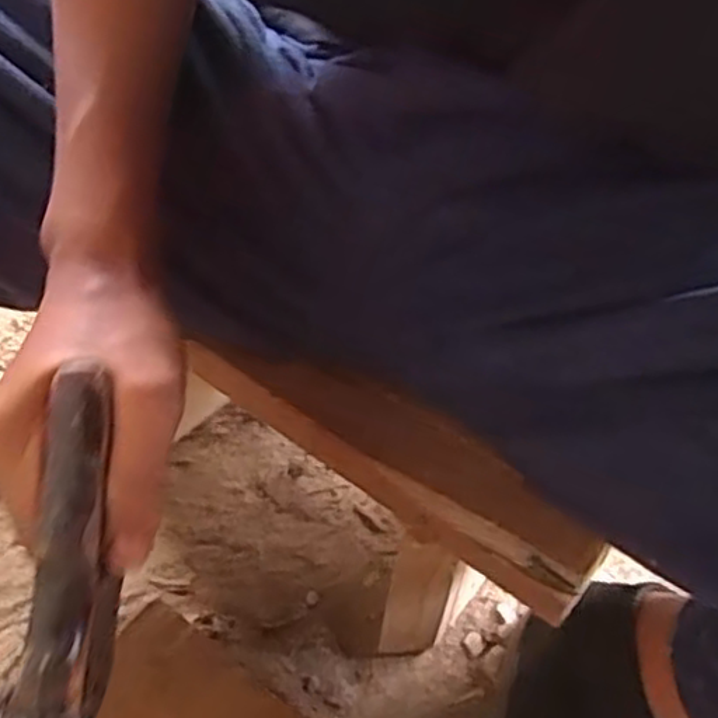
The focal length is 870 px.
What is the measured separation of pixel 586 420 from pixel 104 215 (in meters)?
0.18

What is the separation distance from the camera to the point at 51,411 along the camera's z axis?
27.9 centimetres

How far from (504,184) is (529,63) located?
4.1cm

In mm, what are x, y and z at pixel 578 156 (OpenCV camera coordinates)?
(72, -67, 291)

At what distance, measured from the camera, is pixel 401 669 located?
0.49 m

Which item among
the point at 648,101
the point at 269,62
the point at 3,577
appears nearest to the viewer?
the point at 648,101

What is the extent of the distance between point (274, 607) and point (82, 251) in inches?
11.29

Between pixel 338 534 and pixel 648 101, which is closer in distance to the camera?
pixel 648 101

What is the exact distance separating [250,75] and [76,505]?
7.87 inches

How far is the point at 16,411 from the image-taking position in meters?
0.28

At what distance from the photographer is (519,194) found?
304 millimetres

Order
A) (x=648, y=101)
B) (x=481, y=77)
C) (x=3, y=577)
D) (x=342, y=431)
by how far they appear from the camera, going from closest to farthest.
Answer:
1. (x=648, y=101)
2. (x=481, y=77)
3. (x=342, y=431)
4. (x=3, y=577)

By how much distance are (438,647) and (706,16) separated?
0.36 meters

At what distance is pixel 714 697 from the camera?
31.2cm

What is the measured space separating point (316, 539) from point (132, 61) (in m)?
0.33

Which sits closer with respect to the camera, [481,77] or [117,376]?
[117,376]

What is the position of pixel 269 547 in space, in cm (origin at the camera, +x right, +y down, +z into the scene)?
(-5.7, 11.9, 55.1)

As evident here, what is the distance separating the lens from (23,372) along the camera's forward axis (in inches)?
11.49

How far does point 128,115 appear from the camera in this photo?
0.33m

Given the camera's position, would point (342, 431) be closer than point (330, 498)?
Yes

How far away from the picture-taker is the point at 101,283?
30.3cm

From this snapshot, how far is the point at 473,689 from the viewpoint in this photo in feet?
1.62

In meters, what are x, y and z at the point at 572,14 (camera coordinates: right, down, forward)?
(0.070, -0.114, 0.292)
